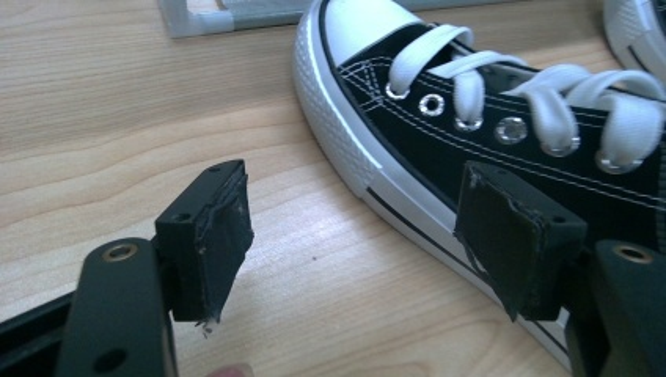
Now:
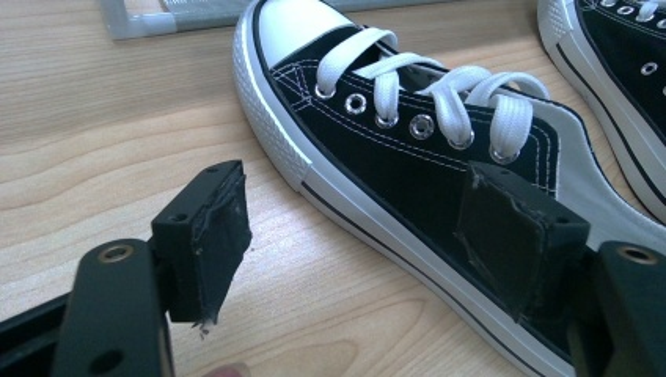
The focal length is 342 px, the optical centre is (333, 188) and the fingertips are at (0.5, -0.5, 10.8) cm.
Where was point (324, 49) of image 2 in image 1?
[396, 46]
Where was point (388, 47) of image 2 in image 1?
[464, 46]
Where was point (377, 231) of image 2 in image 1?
[450, 243]
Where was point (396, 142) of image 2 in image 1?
[479, 147]
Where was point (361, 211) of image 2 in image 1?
[434, 221]
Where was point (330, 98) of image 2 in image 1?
[403, 98]
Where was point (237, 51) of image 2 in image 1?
[302, 48]
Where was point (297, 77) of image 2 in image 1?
[367, 76]
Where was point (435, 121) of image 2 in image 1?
[530, 125]
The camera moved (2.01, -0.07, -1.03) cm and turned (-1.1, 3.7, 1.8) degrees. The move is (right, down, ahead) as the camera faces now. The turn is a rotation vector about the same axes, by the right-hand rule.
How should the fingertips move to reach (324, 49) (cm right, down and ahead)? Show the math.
In image 1: (396, 46)
Lens distortion: small
Without the rotation = (396, 46) rotated by (1.1, -3.7, -1.8) degrees = (369, 38)
Disparity in x = 369 - 324 = 45 px
Pixels from centre = 369 - 333 = 36 px
Depth = (focal length · move right - pixels from centre · move ahead) / disparity = (342 · 2.01 - 36 · (-1.03)) / 45 = (687.42 - (-37.08)) / 45 = 724.5 / 45 = 16.1 cm
Right of the camera = (x - centre x) · depth / focal length = (324 - 333) · 16.1 / 342 = -0.4 cm
Down from the camera = (y - centre y) · depth / focal length = (49 - 188) · 16.1 / 342 = -6.5 cm
From the fingertips = (right, down, depth) - fingertips = (-0.4, -6.5, 16.1) - (0.5, -0.5, 10.8) = (-0.9, -6.0, 5.3) cm
Between the fingers? no
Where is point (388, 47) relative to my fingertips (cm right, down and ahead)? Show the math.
In image 1: (464, 46)
Lens distortion: small
Without the rotation = (464, 46) rotated by (1.1, -3.7, -1.8) degrees = (436, 38)
Disparity in x = 436 - 388 = 48 px
Pixels from centre = 436 - 333 = 103 px
Depth = (focal length · move right - pixels from centre · move ahead) / disparity = (342 · 2.01 - 103 · (-1.03)) / 48 = (687.42 - (-106.09)) / 48 = 793.51 / 48 = 16.5 cm
Right of the camera = (x - centre x) · depth / focal length = (388 - 333) · 16.5 / 342 = 2.7 cm
Down from the camera = (y - centre y) · depth / focal length = (47 - 188) · 16.5 / 342 = -6.8 cm
From the fingertips = (right, down, depth) - fingertips = (2.7, -6.8, 16.5) - (0.5, -0.5, 10.8) = (2.2, -6.3, 5.7) cm
Between the fingers? no
